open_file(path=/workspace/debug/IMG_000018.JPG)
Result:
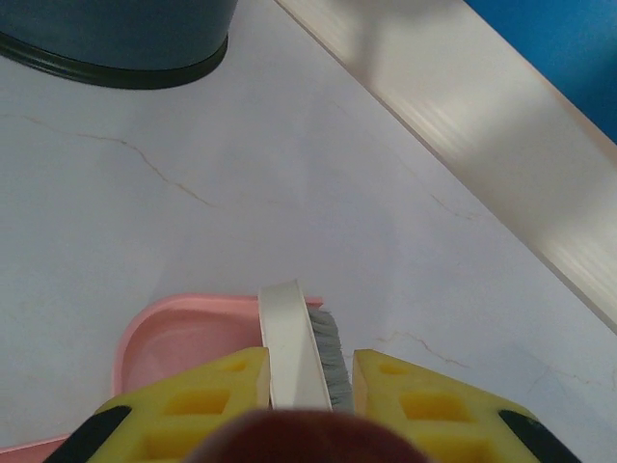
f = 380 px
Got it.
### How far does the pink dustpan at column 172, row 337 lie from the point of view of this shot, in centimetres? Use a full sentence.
The z-distance from the camera to the pink dustpan at column 172, row 337 is 19.8cm.

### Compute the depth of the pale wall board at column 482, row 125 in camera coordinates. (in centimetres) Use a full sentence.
The pale wall board at column 482, row 125 lies at roughly 42.2cm from the camera.

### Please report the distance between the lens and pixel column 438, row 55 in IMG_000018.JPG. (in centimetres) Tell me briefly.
The depth of pixel column 438, row 55 in IMG_000018.JPG is 40.7cm.

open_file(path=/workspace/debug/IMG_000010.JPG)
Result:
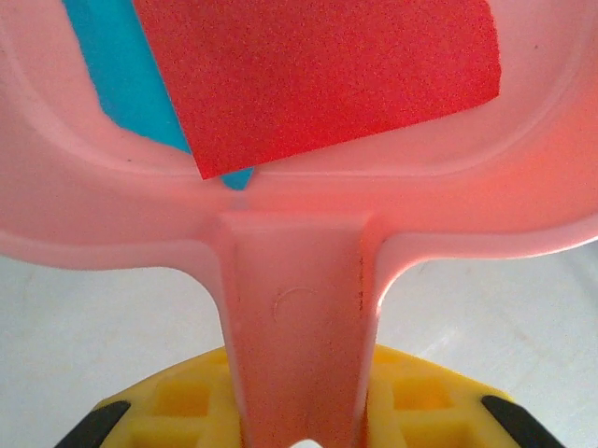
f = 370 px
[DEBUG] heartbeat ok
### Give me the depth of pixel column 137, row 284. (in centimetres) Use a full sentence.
The range from the camera to pixel column 137, row 284 is 27.4cm.

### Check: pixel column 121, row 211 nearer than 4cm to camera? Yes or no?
no

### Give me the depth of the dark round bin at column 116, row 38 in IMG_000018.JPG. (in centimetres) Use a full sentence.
Along the camera's viewing axis, the dark round bin at column 116, row 38 in IMG_000018.JPG is 24.4cm out.

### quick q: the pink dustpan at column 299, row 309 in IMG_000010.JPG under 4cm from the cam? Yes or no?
no

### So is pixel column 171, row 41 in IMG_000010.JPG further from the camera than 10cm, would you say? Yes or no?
no

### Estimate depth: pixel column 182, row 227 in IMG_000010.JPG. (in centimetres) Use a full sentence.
From where the picture was taken, pixel column 182, row 227 in IMG_000010.JPG is about 6.4cm away.

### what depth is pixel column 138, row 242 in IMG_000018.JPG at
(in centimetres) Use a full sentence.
From where the picture was taken, pixel column 138, row 242 in IMG_000018.JPG is about 21.9cm away.

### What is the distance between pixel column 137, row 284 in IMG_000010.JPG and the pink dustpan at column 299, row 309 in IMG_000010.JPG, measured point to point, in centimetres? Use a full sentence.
The pink dustpan at column 299, row 309 in IMG_000010.JPG lies at a distance from pixel column 137, row 284 in IMG_000010.JPG of about 24.3cm.

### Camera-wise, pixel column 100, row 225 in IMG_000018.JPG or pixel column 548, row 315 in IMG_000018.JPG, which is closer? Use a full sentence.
Between pixel column 100, row 225 in IMG_000018.JPG and pixel column 548, row 315 in IMG_000018.JPG, the lens is nearest to pixel column 100, row 225 in IMG_000018.JPG.

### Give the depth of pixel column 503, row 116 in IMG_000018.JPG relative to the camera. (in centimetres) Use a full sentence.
The distance from the camera to pixel column 503, row 116 in IMG_000018.JPG is 40.8cm.

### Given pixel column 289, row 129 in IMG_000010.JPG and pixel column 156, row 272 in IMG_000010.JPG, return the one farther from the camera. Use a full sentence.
Between pixel column 289, row 129 in IMG_000010.JPG and pixel column 156, row 272 in IMG_000010.JPG, the greater distance from the camera belongs to pixel column 156, row 272 in IMG_000010.JPG.

